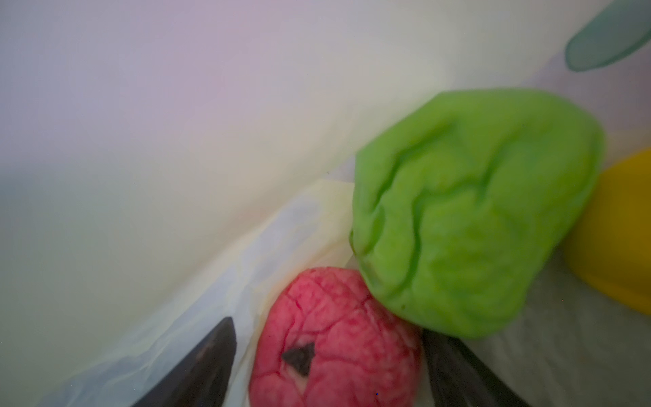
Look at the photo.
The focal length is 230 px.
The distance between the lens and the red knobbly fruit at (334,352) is 7.3 centimeters.
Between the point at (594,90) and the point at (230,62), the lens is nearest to the point at (594,90).
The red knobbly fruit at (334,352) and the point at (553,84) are 13.7 centimeters apart.
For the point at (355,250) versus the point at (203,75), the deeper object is the point at (203,75).
